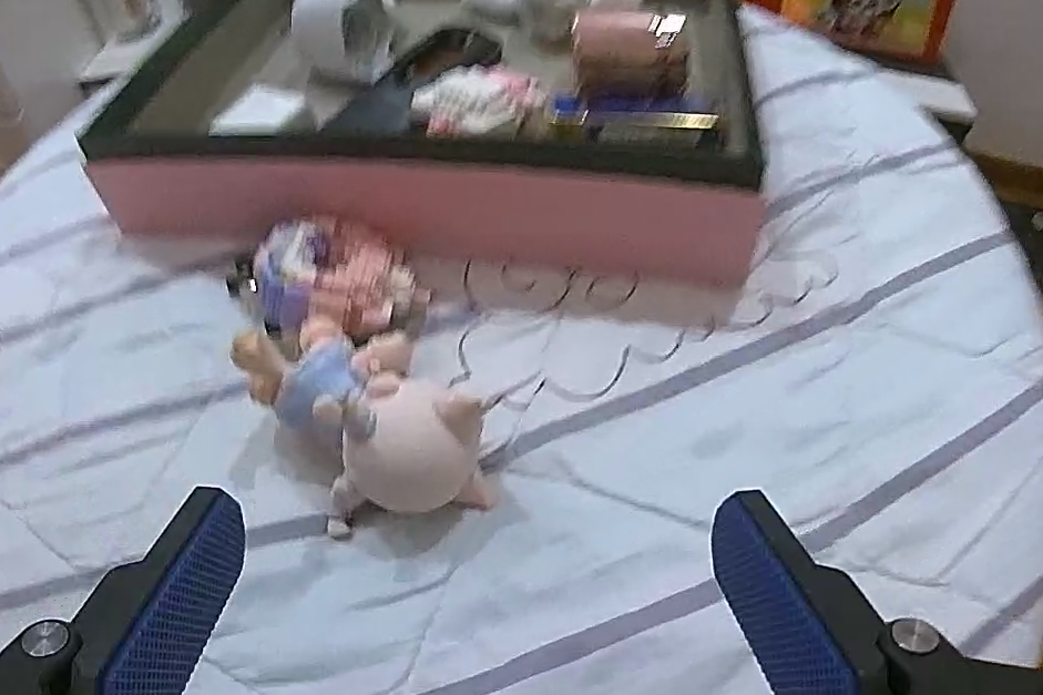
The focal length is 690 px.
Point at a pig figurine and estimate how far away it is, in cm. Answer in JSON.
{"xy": [409, 447], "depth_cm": 17.9}
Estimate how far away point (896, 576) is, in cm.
16.7
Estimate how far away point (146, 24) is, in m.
1.034
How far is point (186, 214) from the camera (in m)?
0.277
